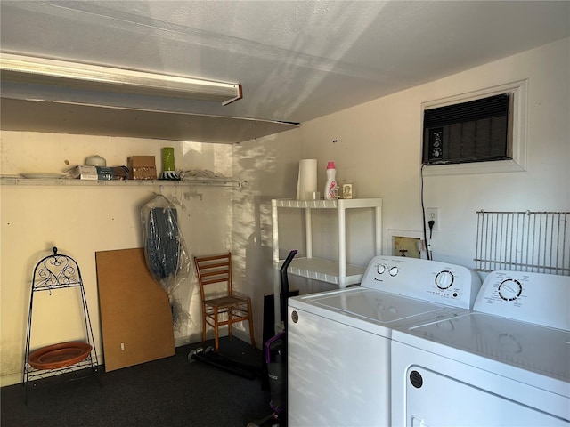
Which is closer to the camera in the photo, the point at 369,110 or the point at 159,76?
the point at 159,76

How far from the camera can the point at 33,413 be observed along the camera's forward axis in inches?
104

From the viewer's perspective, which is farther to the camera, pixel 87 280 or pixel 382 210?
pixel 87 280

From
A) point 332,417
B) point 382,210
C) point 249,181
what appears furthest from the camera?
point 249,181

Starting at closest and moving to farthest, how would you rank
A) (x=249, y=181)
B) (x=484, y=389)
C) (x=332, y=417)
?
(x=484, y=389)
(x=332, y=417)
(x=249, y=181)

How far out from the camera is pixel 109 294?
3.36 meters

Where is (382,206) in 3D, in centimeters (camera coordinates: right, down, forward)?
(60, -4, 238)

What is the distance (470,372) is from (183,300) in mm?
3059

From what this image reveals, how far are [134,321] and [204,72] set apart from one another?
2.42 m

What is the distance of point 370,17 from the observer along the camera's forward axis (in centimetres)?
133

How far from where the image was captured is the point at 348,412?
5.34ft

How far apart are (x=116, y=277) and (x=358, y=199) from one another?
91.6 inches

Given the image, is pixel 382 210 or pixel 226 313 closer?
pixel 382 210

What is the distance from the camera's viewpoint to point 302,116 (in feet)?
9.25

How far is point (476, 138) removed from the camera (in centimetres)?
189

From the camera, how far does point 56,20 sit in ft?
4.31

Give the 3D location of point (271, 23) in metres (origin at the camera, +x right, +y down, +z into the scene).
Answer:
(-0.05, -0.66, 1.36)

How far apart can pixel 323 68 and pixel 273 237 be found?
127 cm

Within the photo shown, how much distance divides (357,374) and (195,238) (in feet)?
8.54

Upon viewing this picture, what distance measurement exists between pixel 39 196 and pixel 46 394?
5.00ft

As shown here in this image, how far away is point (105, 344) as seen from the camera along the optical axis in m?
3.26

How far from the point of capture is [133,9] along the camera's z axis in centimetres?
123

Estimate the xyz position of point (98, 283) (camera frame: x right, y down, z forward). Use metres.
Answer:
(-1.62, 0.61, 3.37)
